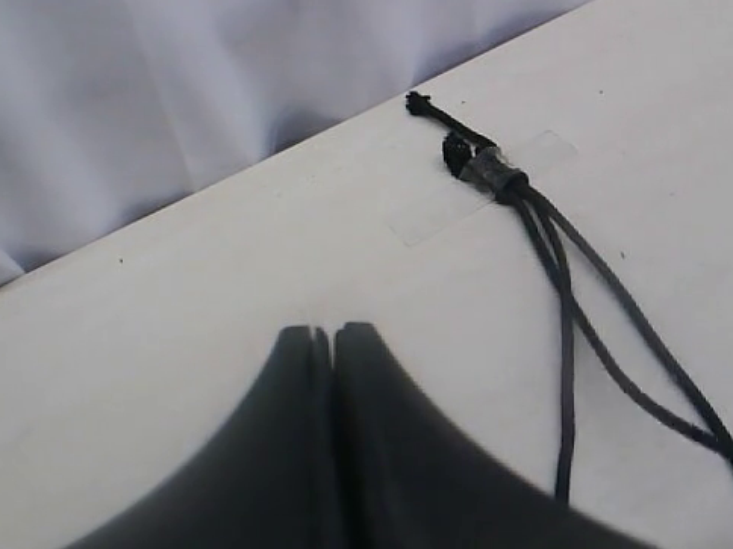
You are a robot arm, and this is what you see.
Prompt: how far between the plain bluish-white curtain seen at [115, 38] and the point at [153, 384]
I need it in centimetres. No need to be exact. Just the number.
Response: 21

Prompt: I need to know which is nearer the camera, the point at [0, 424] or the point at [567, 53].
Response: point at [0, 424]

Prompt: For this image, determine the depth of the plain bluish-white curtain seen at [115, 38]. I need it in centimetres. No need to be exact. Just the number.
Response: 43

